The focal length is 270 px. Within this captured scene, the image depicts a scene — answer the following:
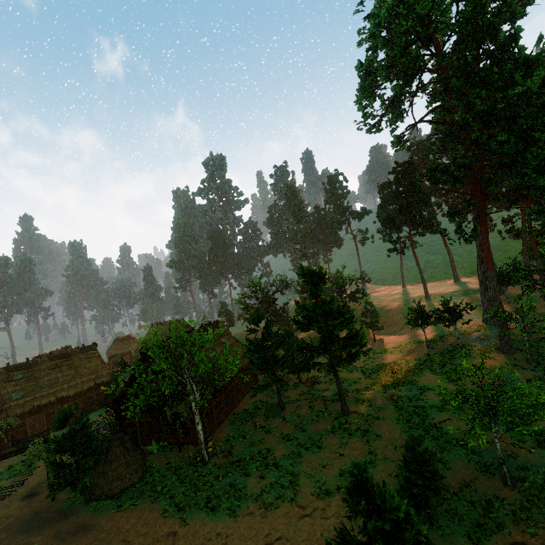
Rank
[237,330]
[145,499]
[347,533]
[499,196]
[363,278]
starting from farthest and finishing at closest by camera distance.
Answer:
[237,330] > [363,278] > [499,196] > [145,499] > [347,533]

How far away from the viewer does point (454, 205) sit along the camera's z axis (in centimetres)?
2803

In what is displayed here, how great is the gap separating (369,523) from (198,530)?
13.1 m

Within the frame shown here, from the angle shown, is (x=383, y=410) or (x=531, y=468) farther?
(x=383, y=410)

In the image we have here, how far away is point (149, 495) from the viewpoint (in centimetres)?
1702

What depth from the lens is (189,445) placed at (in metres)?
21.3

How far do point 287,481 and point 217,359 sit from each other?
13.5 m

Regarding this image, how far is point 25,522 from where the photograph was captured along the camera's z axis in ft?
54.3

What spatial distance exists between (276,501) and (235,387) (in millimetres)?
13760

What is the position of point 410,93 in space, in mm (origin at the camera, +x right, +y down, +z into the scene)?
(17396, -22674, 34469)

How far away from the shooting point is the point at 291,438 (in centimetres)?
1936

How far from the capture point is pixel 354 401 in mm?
21453

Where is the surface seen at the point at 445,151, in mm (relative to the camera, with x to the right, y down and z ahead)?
(26650, -18661, 41906)

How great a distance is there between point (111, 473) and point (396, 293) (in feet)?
178

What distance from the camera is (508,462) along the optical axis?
13.0 meters

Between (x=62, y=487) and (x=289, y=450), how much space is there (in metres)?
13.3

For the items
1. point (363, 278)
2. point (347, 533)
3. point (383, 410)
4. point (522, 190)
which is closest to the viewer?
point (347, 533)

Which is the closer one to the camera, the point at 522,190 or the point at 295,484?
the point at 295,484

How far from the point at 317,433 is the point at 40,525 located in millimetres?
17453

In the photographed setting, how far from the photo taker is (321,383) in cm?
2878

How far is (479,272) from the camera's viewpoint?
105ft

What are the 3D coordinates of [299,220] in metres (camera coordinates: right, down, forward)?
(7.26, -13.94, 73.75)
